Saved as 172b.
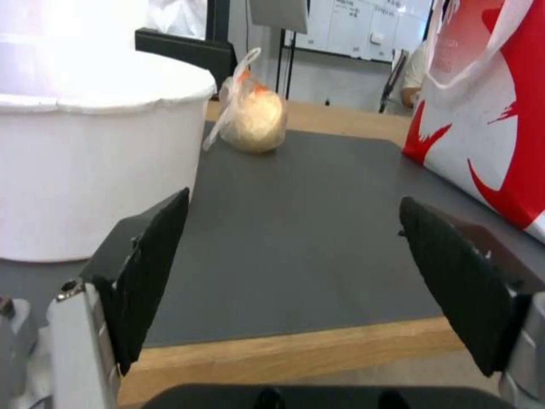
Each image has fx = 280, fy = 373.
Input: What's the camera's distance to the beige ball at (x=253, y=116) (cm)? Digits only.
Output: 39.7
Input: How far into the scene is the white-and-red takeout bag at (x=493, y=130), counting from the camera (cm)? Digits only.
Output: 35.5
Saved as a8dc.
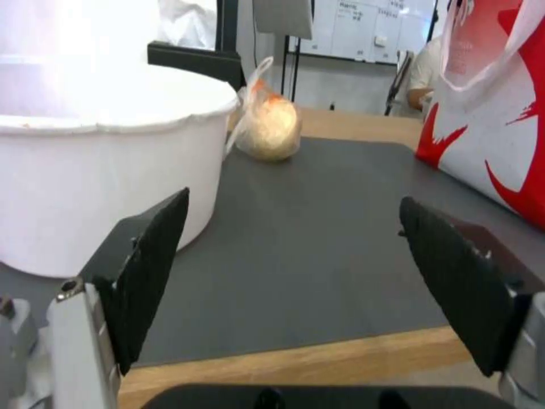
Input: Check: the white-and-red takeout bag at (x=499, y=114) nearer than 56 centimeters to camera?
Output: Yes.
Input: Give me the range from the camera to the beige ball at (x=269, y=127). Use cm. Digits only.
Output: 40.0
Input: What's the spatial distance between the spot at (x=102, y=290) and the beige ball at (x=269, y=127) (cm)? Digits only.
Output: 34.4
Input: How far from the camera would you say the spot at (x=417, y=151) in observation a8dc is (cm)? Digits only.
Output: 54.1
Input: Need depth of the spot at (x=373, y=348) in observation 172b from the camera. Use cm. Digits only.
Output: 19.5
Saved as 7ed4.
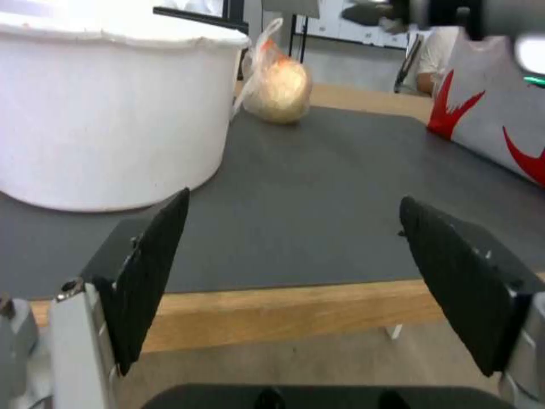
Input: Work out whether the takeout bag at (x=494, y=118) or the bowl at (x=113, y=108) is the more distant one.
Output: takeout bag
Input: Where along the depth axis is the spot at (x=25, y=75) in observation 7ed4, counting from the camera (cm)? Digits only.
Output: 14.6
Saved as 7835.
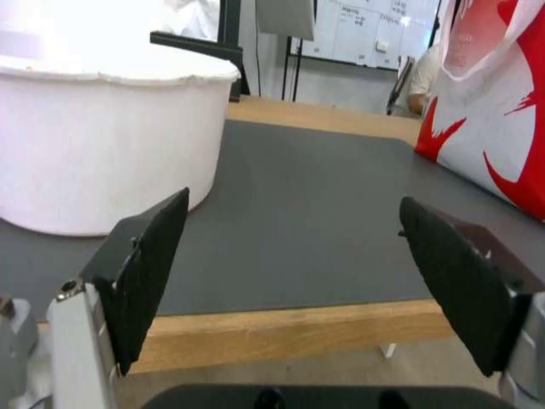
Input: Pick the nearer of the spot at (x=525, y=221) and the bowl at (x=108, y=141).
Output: bowl at (x=108, y=141)
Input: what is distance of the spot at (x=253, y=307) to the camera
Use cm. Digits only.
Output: 17.5
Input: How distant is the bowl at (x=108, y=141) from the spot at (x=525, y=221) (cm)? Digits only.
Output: 46.7
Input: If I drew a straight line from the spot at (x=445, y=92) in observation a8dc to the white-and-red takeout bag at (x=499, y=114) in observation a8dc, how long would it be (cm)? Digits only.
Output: 9.8
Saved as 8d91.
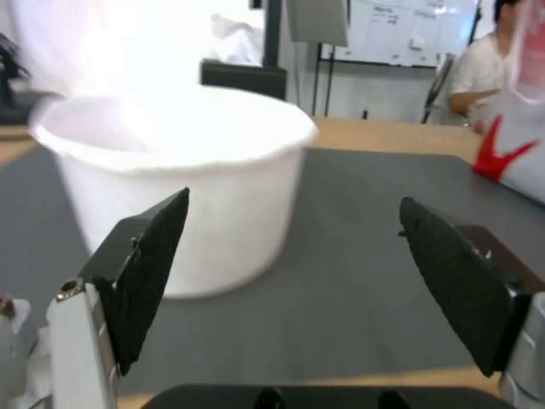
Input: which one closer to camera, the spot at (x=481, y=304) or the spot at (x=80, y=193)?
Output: spot at (x=481, y=304)
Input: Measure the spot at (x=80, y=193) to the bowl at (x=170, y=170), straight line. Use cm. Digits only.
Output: 7.7
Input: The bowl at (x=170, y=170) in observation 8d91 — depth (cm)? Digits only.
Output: 16.4
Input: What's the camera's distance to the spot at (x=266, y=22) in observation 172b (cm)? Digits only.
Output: 191.0
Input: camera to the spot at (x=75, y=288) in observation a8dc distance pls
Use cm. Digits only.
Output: 7.3
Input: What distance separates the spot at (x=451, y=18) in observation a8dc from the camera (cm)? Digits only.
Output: 40.1
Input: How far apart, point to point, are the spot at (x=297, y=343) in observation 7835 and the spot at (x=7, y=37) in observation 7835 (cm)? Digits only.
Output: 31.9
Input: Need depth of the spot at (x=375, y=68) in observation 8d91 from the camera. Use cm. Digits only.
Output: 303.5
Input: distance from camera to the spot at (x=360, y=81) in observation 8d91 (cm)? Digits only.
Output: 305.9
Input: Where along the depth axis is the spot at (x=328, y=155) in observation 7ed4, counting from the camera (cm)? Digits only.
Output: 34.0
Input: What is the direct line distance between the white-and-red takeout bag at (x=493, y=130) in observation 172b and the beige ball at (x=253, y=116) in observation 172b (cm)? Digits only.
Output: 32.0
